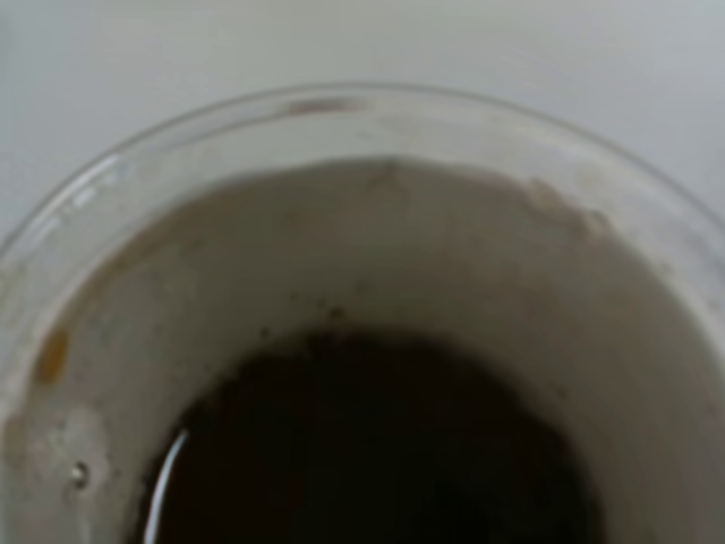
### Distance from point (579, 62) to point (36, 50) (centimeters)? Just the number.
19.6

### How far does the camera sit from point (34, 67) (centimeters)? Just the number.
23.8

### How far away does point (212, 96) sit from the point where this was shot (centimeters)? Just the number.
23.0

